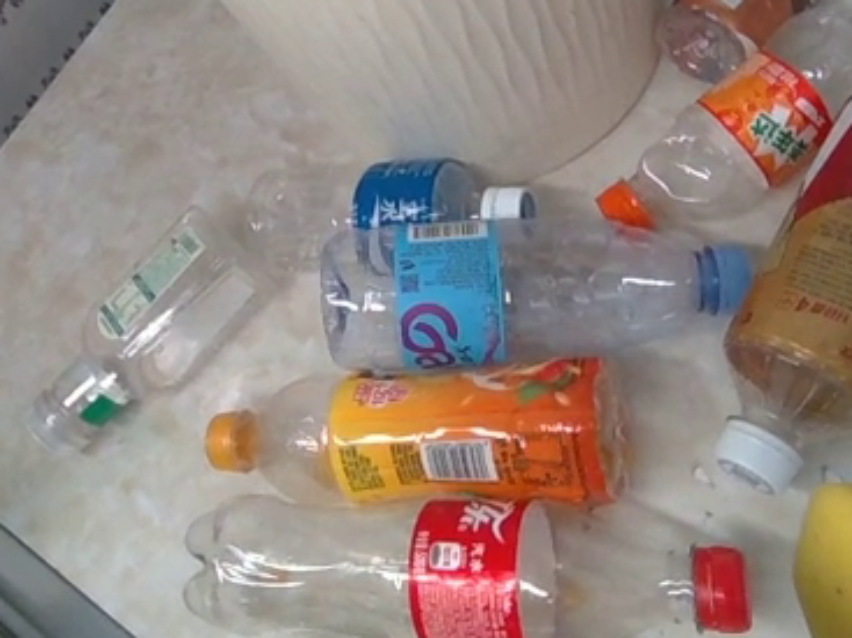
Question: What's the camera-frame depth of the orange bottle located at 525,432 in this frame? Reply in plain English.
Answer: I'd estimate 38.1 centimeters.

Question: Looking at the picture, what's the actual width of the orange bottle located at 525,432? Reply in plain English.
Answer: Probably around 5.2 centimeters.

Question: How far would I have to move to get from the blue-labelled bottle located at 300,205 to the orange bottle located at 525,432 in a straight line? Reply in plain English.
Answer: I'd say 25.2 centimeters.

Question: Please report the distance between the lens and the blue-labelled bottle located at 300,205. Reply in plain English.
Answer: That's 59.2 centimeters.

